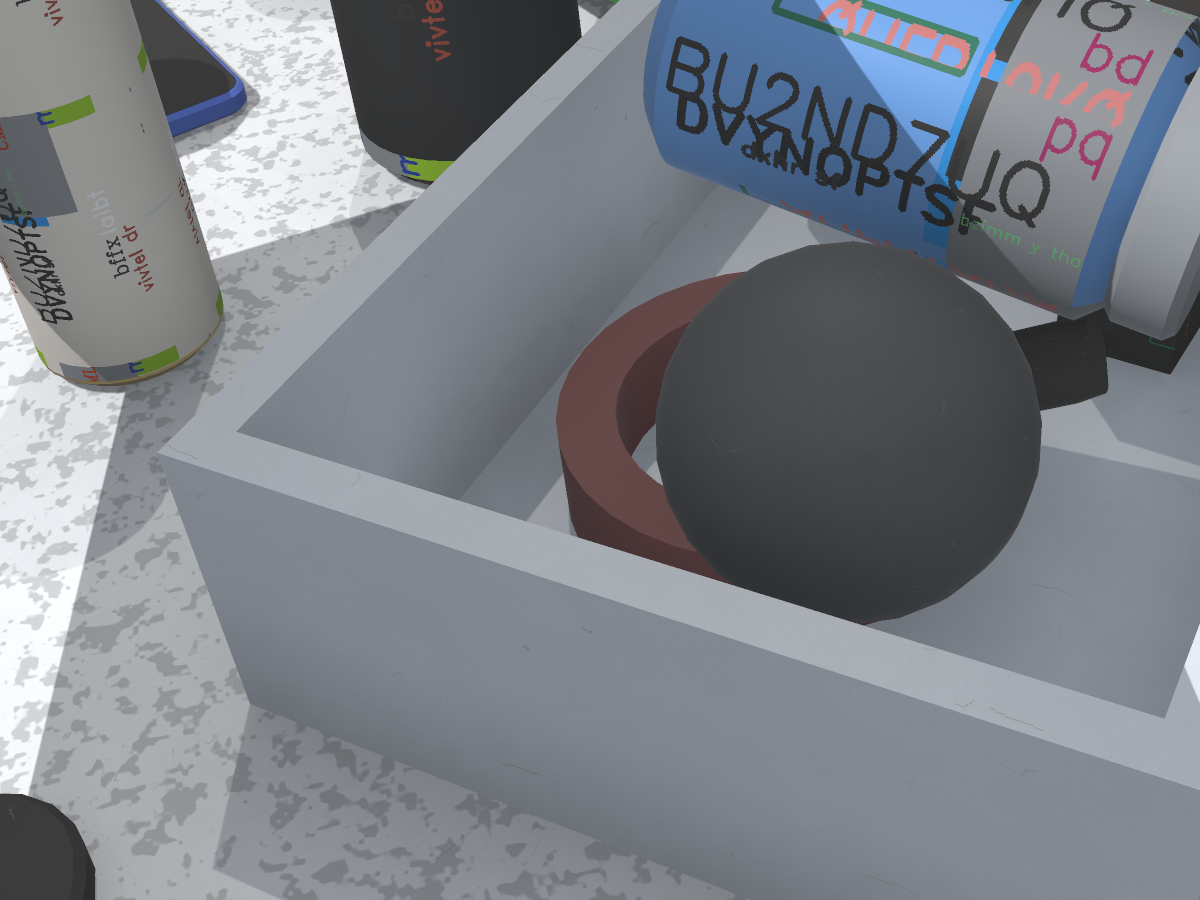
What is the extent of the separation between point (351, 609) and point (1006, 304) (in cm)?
20.9

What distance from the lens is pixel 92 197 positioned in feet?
1.405

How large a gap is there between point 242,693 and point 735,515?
0.445 feet

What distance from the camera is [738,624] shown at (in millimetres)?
280

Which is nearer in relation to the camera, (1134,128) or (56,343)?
(1134,128)

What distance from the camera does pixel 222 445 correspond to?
32.9 centimetres

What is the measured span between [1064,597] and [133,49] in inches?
10.21

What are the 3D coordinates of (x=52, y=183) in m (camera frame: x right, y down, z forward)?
(-0.136, -0.066, 0.423)

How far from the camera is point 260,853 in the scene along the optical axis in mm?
348

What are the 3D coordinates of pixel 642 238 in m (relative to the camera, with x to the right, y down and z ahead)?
(0.012, -0.059, 0.472)

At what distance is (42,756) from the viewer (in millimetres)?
373

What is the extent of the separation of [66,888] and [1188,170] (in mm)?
256

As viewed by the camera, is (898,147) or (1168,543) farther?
(1168,543)

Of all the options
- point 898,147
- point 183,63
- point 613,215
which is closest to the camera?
point 898,147

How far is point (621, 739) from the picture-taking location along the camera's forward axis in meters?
0.314

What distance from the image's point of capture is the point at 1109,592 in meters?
0.373

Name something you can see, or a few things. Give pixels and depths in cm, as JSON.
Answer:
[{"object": "ball", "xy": [848, 431], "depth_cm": 29.3}]

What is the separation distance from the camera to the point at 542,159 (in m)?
0.411
